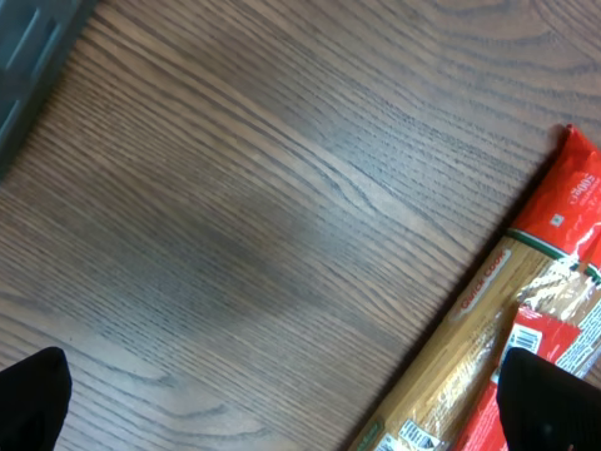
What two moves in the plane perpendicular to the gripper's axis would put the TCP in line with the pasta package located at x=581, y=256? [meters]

0.158 right and 0.033 down

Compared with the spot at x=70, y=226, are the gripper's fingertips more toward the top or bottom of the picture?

bottom

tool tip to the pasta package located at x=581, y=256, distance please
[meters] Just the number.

0.196

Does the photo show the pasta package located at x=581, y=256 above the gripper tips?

yes

